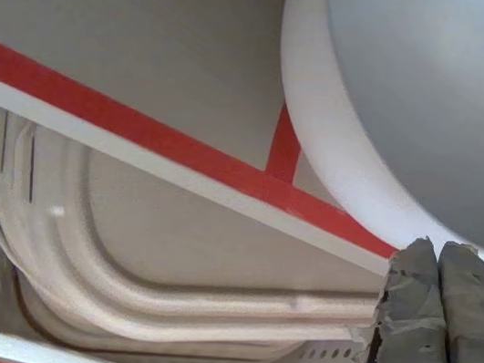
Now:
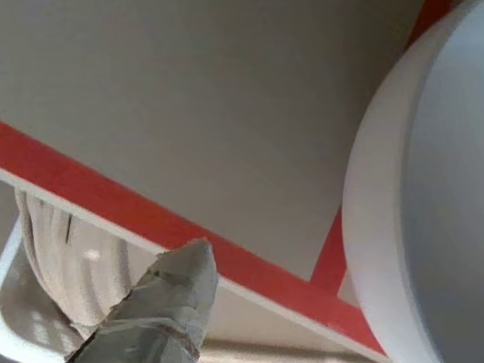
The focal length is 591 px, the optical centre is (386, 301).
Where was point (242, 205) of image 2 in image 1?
[191, 100]
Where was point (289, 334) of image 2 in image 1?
[258, 272]
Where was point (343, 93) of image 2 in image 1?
[271, 2]
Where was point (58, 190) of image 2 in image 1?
[18, 85]
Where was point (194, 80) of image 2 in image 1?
out of view
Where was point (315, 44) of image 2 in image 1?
out of view
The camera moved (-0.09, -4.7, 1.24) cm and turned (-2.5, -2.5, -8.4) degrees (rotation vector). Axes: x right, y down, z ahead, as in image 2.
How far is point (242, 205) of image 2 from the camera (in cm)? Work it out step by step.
Same point in image 1: (191, 100)
Lens distortion: small
Without the rotation = (191, 100) rotated by (2.5, 2.5, 8.4) degrees = (249, 49)
Parallax in y = 49 - 205 = -156 px
Pixels from centre = 49 - 301 = -252 px
Depth = (focal length * move down - pixels from centre * move ahead) / parallax = (591 * (-4.7) - (-252) * 1.24) / (-156) = (-2777.7 - (-312.48)) / (-156) = -2465.22 / (-156) = 15.8 cm
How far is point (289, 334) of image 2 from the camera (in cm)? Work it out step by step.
Same point in image 1: (258, 272)
Lens distortion: small
Without the rotation = (258, 272) rotated by (2.5, 2.5, 8.4) degrees = (292, 230)
Parallax in y = 230 - 334 = -104 px
Pixels from centre = 230 - 301 = -71 px
Depth = (focal length * move down - pixels from centre * move ahead) / parallax = (591 * (-4.7) - (-71) * 1.24) / (-104) = (-2777.7 - (-88.04)) / (-104) = -2689.66 / (-104) = 25.9 cm
